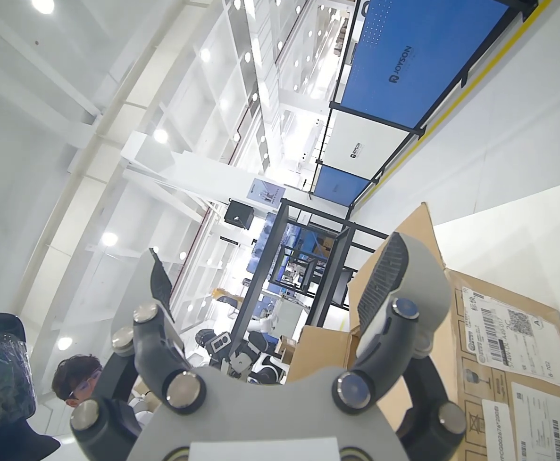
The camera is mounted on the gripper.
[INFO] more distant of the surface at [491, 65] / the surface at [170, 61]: The surface at [170, 61].
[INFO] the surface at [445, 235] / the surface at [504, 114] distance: 1.52 m.
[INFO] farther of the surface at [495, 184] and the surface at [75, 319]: The surface at [75, 319].
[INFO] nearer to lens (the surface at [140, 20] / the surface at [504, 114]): The surface at [504, 114].
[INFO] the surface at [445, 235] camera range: 0.55 m.
